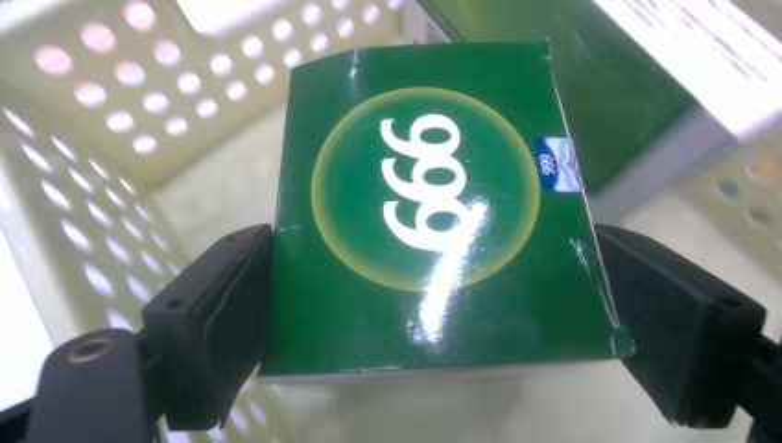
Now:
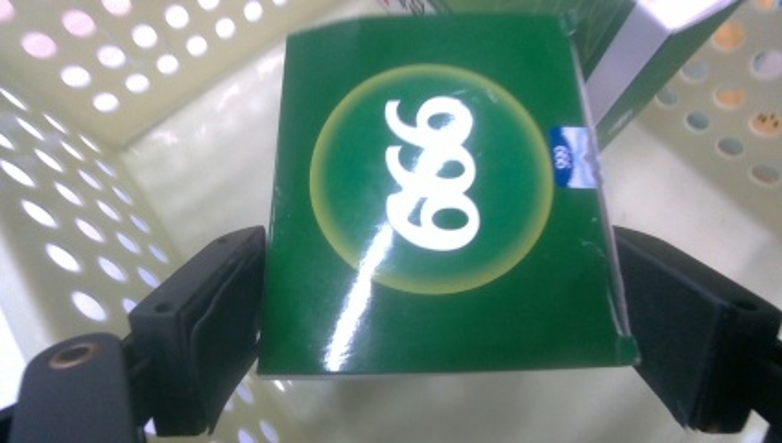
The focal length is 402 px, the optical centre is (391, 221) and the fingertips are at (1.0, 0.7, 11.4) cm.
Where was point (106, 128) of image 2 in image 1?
[141, 168]
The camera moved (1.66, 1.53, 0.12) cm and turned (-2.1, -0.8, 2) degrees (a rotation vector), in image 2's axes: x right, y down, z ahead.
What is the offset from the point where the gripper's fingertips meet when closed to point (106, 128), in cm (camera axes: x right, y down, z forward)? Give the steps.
Same point in image 1: (141, 168)
Lens distortion: small
With the camera's turn undone = (141, 168) rotated by (2.1, 0.8, -2) degrees = (146, 162)
Parallax in x = 146 - 106 = 40 px
Pixels from centre = 146 - 391 = -245 px
Depth = (focal length * move right - pixels from centre * move ahead) / parallax = (402 * 1.66 - (-245) * 0.12) / 40 = (667.32 - (-29.4)) / 40 = 696.72 / 40 = 17.4 cm
Right of the camera ≈ -12.5 cm
Down from the camera ≈ -4.1 cm
From the fingertips = (right, down, depth) - fingertips = (-12.5, -4.1, 17.4) - (1.0, 0.7, 11.4) = (-13.5, -4.8, 6.0) cm
Would closing now pinch that exact spot? no
